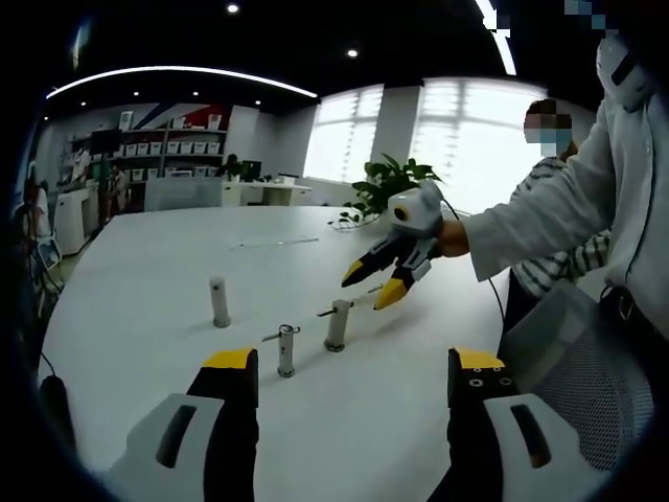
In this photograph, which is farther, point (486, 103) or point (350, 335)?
point (486, 103)

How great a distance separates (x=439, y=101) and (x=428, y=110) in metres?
0.212

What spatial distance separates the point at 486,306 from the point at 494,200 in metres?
2.162

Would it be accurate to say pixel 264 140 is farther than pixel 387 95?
Yes

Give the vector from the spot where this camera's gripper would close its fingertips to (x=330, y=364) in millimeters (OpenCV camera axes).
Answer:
(-25, 68, 117)

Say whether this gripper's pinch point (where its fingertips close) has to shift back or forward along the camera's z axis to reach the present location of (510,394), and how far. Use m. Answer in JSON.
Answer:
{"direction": "back", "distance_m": 0.060}

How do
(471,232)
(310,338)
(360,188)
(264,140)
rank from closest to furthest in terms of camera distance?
(310,338) < (471,232) < (360,188) < (264,140)

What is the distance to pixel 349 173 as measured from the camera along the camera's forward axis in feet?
11.390

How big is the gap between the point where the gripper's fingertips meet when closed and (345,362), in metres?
0.142

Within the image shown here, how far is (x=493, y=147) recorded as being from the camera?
1.910 m

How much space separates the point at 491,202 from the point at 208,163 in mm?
5337

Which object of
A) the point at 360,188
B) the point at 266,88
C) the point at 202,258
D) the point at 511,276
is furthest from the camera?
the point at 266,88

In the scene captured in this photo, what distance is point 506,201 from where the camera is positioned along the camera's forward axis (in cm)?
192.7

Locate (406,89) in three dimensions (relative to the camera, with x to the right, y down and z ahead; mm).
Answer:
(814, -2395, 2467)

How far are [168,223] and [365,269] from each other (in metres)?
0.730

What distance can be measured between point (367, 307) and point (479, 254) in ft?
0.676

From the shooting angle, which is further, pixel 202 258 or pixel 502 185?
pixel 502 185

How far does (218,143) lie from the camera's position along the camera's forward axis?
3895 mm

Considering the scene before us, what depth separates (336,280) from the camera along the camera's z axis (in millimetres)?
449

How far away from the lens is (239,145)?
14.097 ft

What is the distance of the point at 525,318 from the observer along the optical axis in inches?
11.91

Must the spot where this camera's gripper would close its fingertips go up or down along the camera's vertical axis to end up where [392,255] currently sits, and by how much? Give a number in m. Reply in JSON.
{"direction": "up", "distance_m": 0.057}

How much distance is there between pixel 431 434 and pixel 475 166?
105.49 inches

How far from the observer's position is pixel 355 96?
321.4 centimetres

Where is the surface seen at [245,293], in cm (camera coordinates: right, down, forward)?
(-17.4, 6.4, 33.3)

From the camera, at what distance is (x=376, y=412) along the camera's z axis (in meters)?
0.175

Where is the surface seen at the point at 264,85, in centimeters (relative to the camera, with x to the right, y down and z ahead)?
(-190.1, -379.4, 359.0)
